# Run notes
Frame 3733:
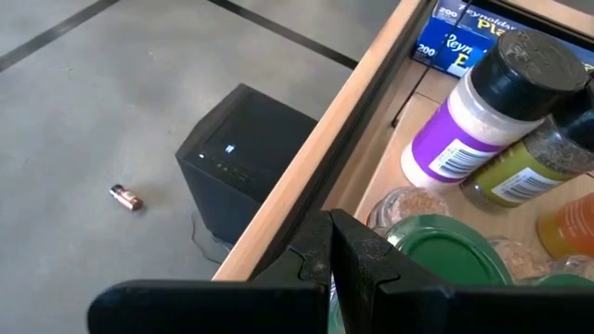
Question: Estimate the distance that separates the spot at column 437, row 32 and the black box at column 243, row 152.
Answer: 35.6 cm.

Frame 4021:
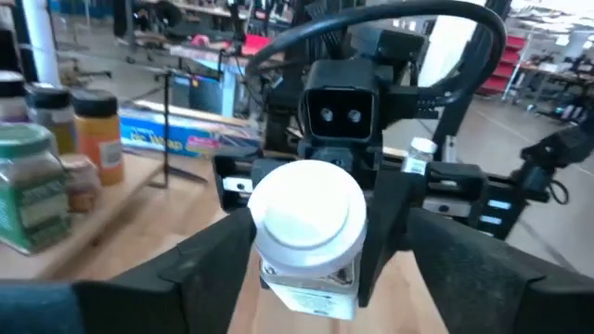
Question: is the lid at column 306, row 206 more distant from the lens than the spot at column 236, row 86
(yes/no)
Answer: No.

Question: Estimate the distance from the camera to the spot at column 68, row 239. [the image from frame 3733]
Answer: 87.9 cm.

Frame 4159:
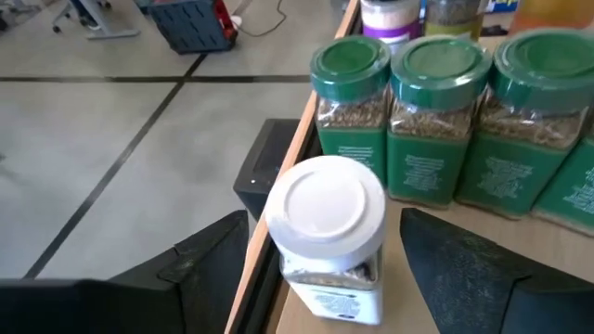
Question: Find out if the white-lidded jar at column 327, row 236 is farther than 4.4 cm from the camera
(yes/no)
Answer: Yes.

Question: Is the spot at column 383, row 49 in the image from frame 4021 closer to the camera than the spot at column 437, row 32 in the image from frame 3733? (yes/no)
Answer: Yes.

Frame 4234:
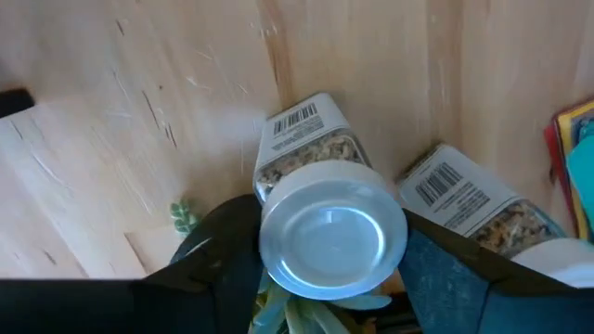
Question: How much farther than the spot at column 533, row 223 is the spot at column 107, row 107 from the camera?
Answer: 5.6 cm.

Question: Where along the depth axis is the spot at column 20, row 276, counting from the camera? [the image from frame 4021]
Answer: 24.5 cm.

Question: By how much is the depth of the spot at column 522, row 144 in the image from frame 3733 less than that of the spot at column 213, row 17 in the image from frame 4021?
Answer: 391.4 cm.

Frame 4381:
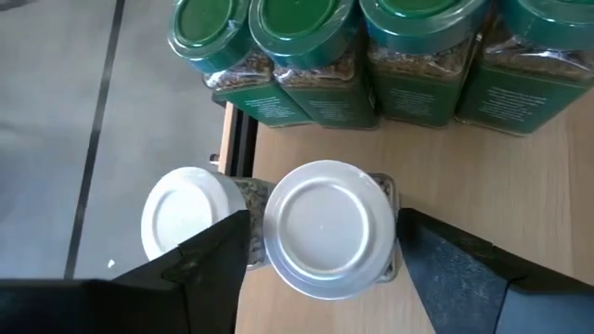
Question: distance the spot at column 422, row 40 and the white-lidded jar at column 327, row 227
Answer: 6.9 cm.

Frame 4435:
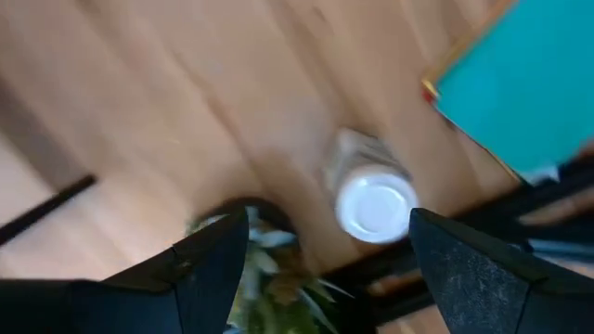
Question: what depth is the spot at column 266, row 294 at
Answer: 20.6 cm.

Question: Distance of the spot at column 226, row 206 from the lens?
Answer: 28.6 cm.

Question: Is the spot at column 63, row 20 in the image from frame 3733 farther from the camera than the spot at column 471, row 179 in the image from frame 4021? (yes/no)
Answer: Yes.

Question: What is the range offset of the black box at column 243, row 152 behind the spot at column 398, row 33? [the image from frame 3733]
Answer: 20.8 cm.

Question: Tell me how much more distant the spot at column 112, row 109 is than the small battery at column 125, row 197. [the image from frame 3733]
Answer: 18.8 cm.

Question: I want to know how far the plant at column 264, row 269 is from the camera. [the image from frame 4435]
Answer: 20.6 cm.

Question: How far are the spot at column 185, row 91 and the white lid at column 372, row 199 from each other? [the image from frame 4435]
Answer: 18.8 cm.

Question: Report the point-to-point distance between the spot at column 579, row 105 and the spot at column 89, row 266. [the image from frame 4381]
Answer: 181.4 cm.

